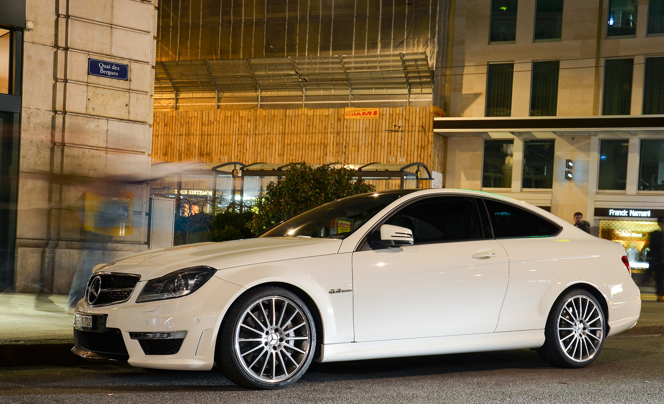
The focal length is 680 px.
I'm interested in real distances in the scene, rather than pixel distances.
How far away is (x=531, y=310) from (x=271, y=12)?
24850mm

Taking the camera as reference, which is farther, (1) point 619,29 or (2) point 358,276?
(1) point 619,29

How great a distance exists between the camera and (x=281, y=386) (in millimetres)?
4863

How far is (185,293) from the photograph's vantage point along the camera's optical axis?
15.3ft

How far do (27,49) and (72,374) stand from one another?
705 centimetres

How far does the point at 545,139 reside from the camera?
27078mm

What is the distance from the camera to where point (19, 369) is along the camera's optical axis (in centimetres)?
582

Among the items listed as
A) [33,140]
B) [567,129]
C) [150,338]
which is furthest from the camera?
[567,129]

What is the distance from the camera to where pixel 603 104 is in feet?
86.9

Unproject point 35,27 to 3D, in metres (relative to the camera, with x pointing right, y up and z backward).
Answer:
(-4.73, 2.79, -10.84)

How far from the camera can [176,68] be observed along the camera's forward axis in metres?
29.3

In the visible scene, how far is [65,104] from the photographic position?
11031 millimetres

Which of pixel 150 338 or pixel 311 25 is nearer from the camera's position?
pixel 150 338

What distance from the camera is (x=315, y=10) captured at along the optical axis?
1105 inches

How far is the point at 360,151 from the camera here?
27297 mm

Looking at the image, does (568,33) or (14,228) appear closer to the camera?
(14,228)

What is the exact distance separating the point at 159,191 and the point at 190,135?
4501 millimetres

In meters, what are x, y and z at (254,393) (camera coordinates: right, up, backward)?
(-0.53, -1.32, -4.69)

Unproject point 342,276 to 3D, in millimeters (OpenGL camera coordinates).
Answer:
(80, -564, -5129)

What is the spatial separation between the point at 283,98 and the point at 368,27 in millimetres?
4674

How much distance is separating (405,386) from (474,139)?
23.5 metres

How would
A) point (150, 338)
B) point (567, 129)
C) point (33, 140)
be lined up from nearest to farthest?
1. point (150, 338)
2. point (33, 140)
3. point (567, 129)

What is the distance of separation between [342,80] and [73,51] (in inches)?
697
